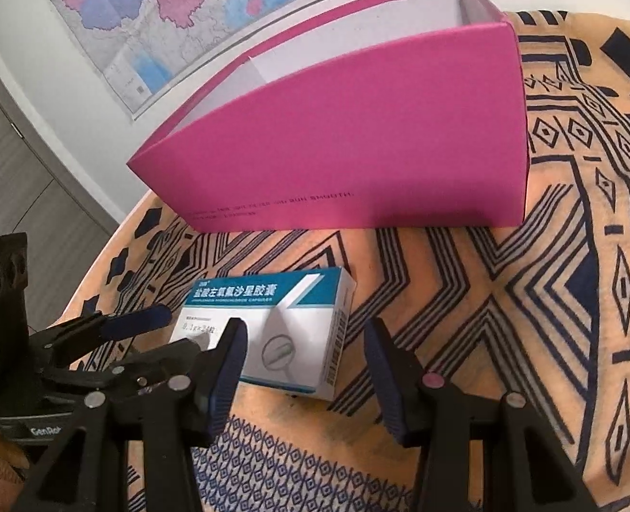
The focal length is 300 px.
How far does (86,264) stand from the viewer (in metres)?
1.074

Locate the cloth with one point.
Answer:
(579, 285)

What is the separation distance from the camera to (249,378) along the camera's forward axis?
131mm

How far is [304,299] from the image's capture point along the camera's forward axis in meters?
0.145

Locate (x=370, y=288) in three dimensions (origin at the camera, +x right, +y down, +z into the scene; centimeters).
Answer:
(2.9, 1.7, 15.5)

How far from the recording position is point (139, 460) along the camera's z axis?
0.138 meters

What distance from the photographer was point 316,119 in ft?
0.404

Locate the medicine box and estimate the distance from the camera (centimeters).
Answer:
(283, 323), 14.2 centimeters

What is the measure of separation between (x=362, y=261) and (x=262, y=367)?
81mm

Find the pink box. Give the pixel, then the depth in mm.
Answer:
[364, 142], 126 mm

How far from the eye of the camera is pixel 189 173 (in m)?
0.195

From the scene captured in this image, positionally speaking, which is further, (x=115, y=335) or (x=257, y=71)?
(x=257, y=71)

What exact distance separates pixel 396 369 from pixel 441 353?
0.042 meters

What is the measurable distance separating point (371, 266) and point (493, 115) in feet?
0.335

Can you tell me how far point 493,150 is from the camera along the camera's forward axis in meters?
0.102

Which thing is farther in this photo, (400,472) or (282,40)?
(282,40)

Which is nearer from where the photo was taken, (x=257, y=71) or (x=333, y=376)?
(x=333, y=376)

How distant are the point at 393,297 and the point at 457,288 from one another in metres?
0.033

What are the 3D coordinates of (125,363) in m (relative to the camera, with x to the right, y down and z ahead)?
(-0.095, 0.055, 0.120)

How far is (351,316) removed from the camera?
149mm
